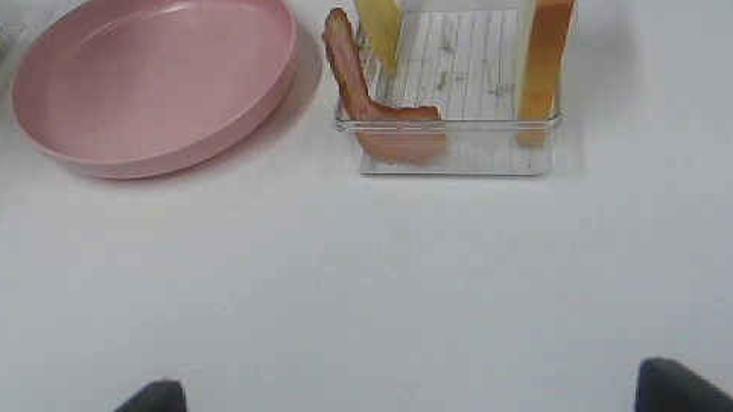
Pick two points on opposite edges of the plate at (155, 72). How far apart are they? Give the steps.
Actual size ≈ 19.8 cm
Edges: (18, 123), (296, 30)
Size in the image = √((296 - 18)² + (123 - 30)²) = 293 px
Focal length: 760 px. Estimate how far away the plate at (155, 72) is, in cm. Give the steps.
Distance = focal length × actual size / size in the image = 760 × 19.8 / 293 = 51.4 cm
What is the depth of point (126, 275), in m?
0.454
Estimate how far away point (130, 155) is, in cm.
51.4
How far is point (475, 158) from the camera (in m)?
0.463
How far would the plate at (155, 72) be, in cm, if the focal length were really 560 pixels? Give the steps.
Distance = focal length × actual size / size in the image = 560 × 19.8 / 293 = 37.8 cm
